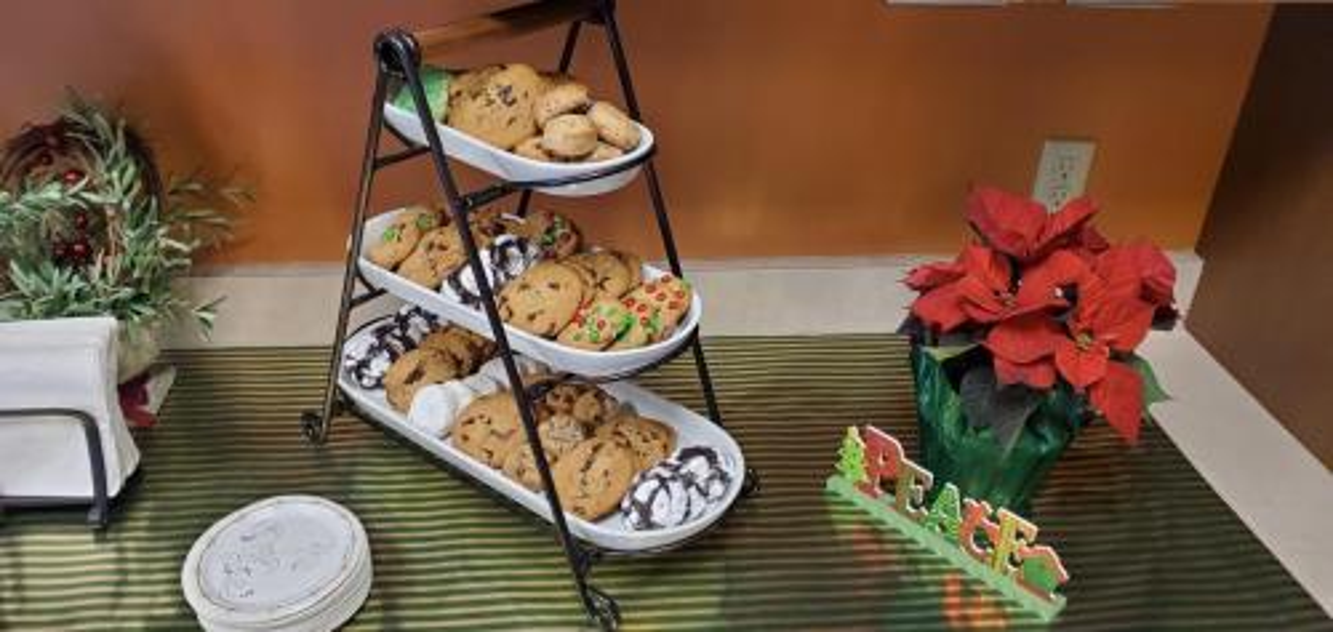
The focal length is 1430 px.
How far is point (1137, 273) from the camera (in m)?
1.10
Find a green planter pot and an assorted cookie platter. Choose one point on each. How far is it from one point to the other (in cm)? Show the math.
Green planter pot: pixel (982, 446), depth ~ 115.3 cm
Assorted cookie platter: pixel (579, 430), depth ~ 119.3 cm
Offset across the image ~ 32.7 cm
Depth offset = 119.3 - 115.3 = 4.0 cm
Distance = sqrt(offset across the image**2 + depth offset**2) = sqrt(32.7**2 + 4.0**2) = 32.9 cm
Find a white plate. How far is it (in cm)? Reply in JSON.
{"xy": [537, 500], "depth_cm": 114.6}
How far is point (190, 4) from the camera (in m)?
1.33
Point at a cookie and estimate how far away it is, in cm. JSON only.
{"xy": [675, 489], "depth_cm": 113.0}
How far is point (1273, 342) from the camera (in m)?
1.38
